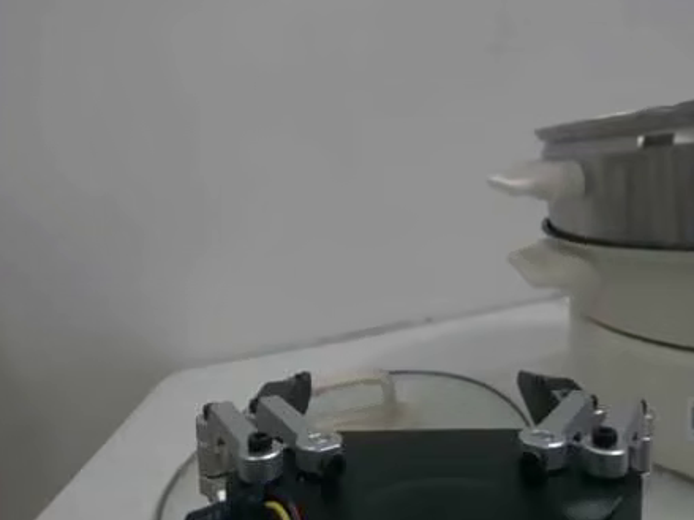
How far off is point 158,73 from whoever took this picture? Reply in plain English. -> Maybe 63.4cm.
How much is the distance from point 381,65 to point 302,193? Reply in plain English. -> Estimated: 18.3cm.
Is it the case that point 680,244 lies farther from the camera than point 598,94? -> No.
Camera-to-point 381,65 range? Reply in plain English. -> Its depth is about 62.3cm.
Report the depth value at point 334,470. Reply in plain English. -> Close to 15.8cm.
